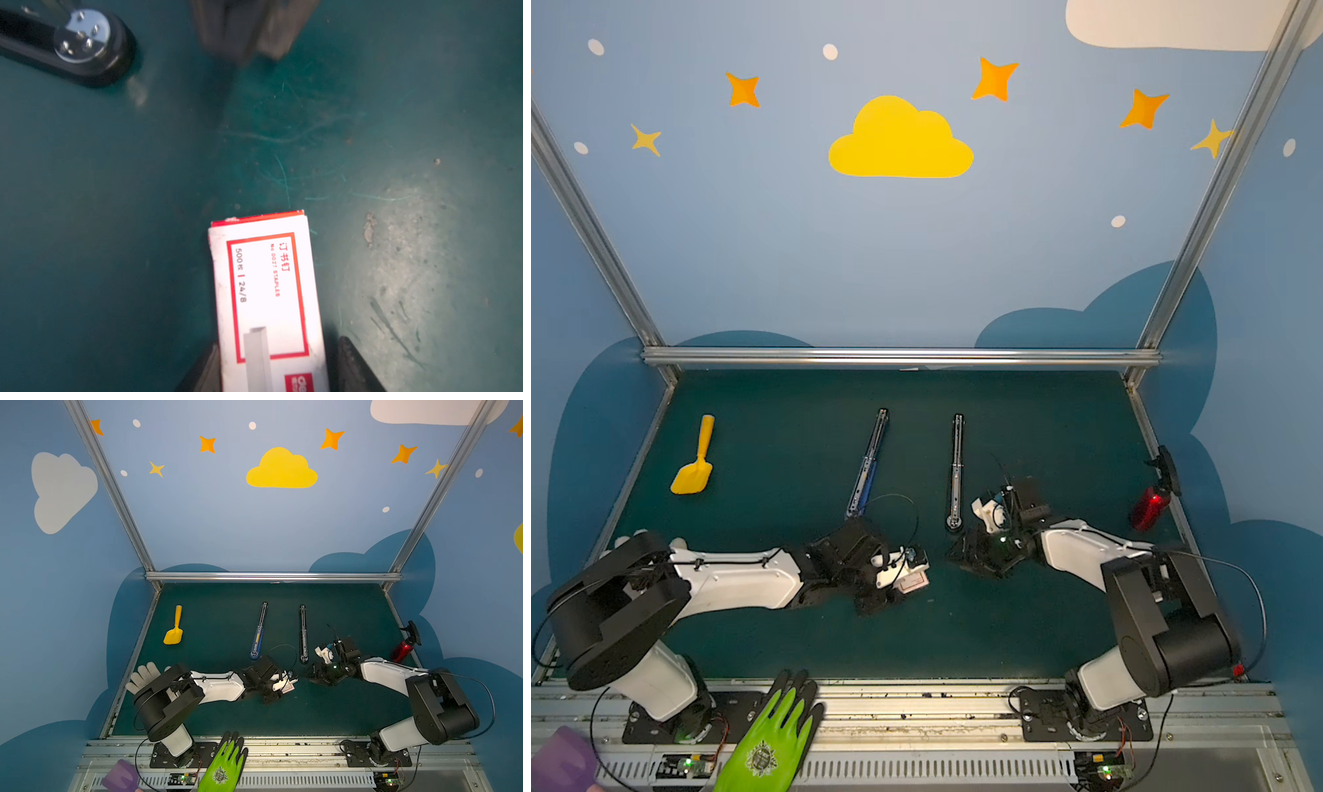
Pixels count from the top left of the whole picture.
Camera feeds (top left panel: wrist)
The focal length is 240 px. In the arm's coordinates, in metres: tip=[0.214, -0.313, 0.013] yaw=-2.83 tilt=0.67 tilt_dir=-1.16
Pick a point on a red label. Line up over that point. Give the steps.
Red label: at (300, 389)
Where the gripper would land: (276, 344)
Offset right in the picture: about 0.009 m
Offset up in the picture: about -0.010 m
Picture right, in the arm's axes = (cos(yaw), sin(yaw)) = (cos(-2.83), sin(-2.83)) = (-0.952, -0.307)
Picture up, in the arm's axes = (-sin(yaw), cos(yaw)) = (0.307, -0.952)
Move = offset right * picture right + offset up * picture up = 0.009 * (-0.952, -0.307) + (-0.010) * (0.307, -0.952) = (-0.012, 0.007) m
New position = tip + move = (0.214, -0.313) + (-0.012, 0.007) = (0.202, -0.306) m
Length of the move = sqrt((-0.012)^2 + 0.007^2) = 0.014 m
Lined up already (within 0.02 m)? 0.014 < 0.02, so yes
